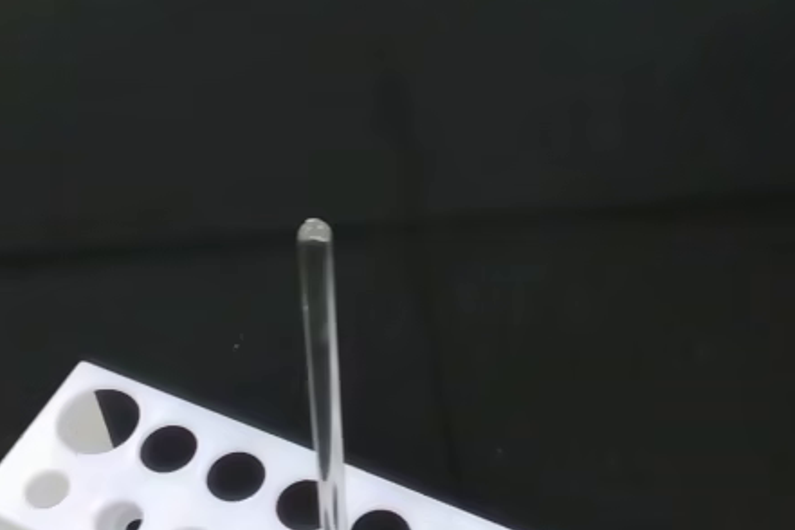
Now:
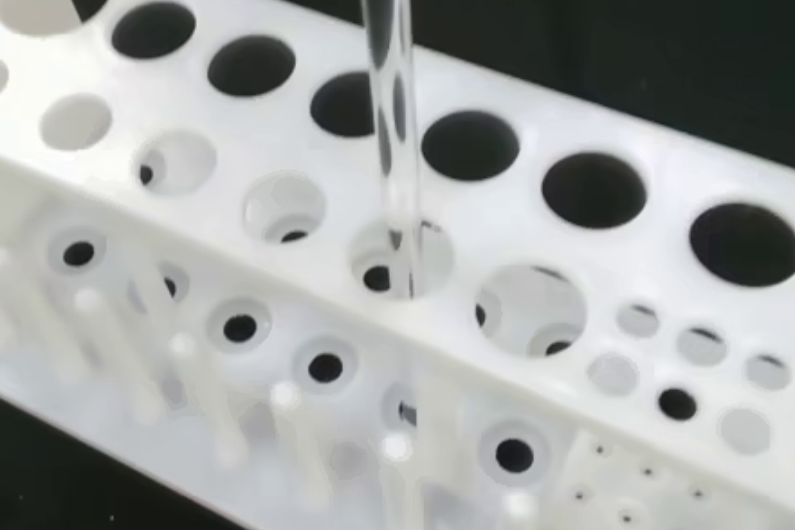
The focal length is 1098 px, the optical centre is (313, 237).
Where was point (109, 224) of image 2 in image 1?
out of view
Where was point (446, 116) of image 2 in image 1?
[366, 513]
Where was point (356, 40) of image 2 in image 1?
[307, 458]
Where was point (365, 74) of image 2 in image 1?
[313, 483]
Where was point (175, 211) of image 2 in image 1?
out of view
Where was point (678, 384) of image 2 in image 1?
out of view
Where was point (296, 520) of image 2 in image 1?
out of view
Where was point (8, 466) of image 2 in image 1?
out of view
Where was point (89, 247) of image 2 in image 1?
out of view
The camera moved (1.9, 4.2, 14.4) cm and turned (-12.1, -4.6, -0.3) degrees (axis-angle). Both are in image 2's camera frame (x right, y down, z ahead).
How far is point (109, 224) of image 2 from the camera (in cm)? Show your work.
Same point in image 1: out of view, so can't triangulate
Depth by eye ≈ 25.8 cm
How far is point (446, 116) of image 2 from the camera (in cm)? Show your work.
Same point in image 1: (366, 513)
Lens distortion: small
With the camera's turn undone = (366, 513) rotated by (12.1, 4.6, 0.3) degrees = (451, 277)
Parallax in y = 277 - 116 = 161 px
Pixels from centre = 277 - 237 = 40 px
Depth = (focal length · move down - pixels from centre · move ahead) / parallax = (1098 · 4.2 - 40 · 14.4) / 161 = (4611.6 - 576) / 161 = 4035.6 / 161 = 25.1 cm
